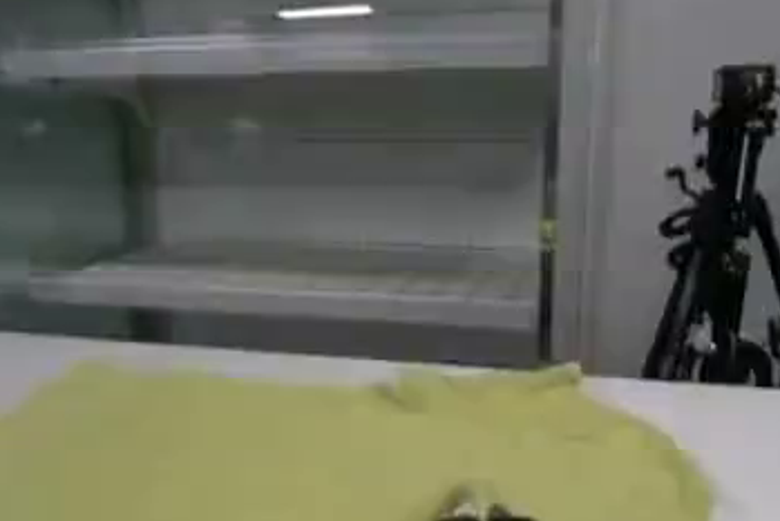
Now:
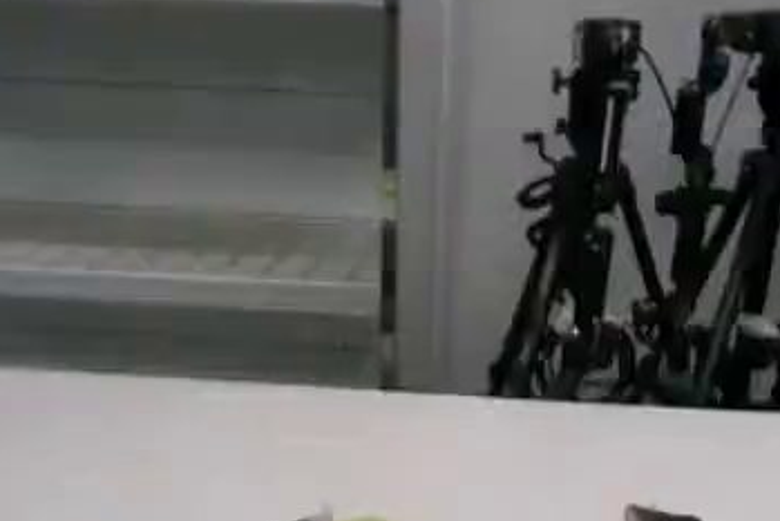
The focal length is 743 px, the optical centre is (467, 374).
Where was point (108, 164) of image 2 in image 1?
[304, 207]
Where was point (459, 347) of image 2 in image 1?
[606, 359]
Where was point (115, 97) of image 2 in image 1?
[312, 151]
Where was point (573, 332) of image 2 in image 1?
[711, 347]
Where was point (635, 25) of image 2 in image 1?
[769, 69]
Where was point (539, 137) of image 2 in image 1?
[680, 172]
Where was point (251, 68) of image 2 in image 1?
[425, 122]
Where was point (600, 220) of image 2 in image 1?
[737, 245]
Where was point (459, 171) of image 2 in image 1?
[606, 206]
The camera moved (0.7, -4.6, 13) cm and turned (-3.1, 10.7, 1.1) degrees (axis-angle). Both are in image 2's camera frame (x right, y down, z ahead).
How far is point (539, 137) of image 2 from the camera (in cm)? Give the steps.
In image 1: (680, 172)
Lens distortion: small
With the camera's turn undone = (680, 172) rotated by (3.1, -10.7, -1.1) degrees = (534, 133)
Parallax in x = 534 - 539 = -5 px, too small to triangulate
Depth by eye ≈ 106.0 cm
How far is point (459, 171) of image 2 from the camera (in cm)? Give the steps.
In image 1: (606, 206)
Lens distortion: small
With the camera's turn undone = (606, 206) rotated by (3.1, -10.7, -1.1) degrees = (463, 165)
Parallax in y = 165 - 171 = -6 px, too small to triangulate
Depth by eye ≈ 136.8 cm
